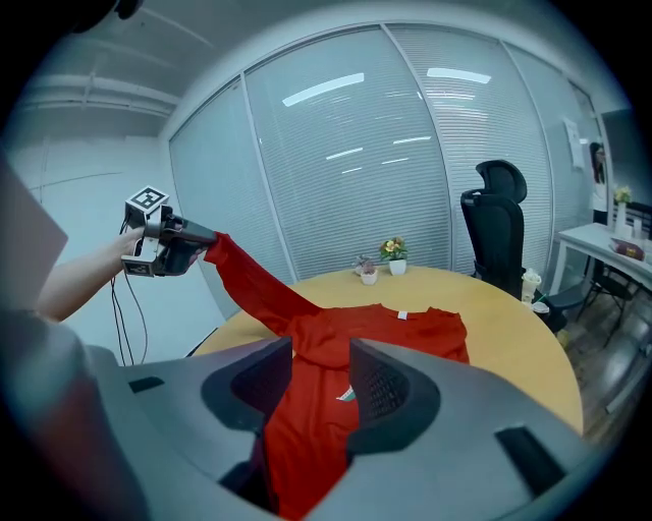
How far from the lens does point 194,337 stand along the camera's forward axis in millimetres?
1151

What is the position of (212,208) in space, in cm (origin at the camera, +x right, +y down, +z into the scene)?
(-91.0, -45.3, 106.8)

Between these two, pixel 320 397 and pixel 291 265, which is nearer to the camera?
pixel 320 397

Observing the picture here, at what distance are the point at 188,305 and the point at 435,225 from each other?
2.089 m

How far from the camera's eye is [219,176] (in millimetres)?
959

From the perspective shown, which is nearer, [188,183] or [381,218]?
[381,218]

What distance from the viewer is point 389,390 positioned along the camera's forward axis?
2.48 inches

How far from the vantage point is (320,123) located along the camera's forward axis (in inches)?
28.50

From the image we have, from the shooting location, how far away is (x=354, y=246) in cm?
94.8

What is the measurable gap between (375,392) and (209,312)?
1829 mm

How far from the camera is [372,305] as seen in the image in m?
0.427

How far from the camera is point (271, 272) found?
44.85 inches

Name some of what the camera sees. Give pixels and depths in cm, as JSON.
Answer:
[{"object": "raised sleeve", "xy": [256, 285], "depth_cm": 33.9}]

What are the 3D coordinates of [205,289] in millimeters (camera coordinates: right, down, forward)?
(-1220, 278, 1357)

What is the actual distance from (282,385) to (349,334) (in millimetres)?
290

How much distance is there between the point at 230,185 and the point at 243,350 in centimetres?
125.8

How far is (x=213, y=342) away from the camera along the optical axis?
1.394 feet
